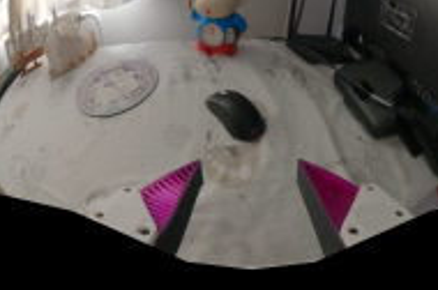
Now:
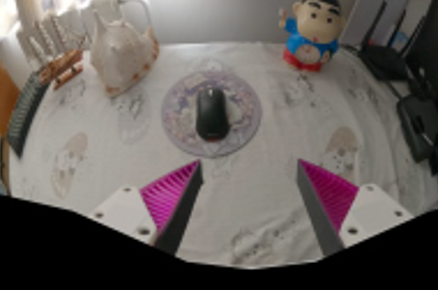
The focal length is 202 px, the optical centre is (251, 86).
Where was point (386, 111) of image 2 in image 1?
[318, 87]
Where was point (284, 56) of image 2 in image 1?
[197, 46]
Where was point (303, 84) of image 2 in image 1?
[210, 65]
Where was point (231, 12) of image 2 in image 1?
[169, 28]
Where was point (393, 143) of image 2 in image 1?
[330, 118]
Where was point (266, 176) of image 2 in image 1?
[139, 137]
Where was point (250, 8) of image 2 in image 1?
[185, 22]
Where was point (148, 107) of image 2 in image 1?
[72, 83]
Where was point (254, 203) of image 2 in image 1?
[119, 162]
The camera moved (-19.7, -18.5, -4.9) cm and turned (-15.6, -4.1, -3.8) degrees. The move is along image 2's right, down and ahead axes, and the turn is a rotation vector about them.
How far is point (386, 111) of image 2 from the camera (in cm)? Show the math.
Same point in image 1: (318, 87)
Lens distortion: too large to triangulate
Depth by eye ≈ 49.6 cm
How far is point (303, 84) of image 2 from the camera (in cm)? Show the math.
Same point in image 1: (210, 65)
Lens distortion: small
Corrected for the turn = (210, 65) rotated by (15.6, 4.1, 3.8) degrees = (226, 4)
Shift in y = 4 - 84 = -80 px
Pixels from centre = 4 - 86 = -82 px
Depth = (focal length × move down - pixels from centre × move ahead) / shift = (202 × (-18.5) - (-82) × (-4.9)) / (-80) = (-3737 - 401.8) / (-80) = -4138.8 / (-80) = 51.7 cm
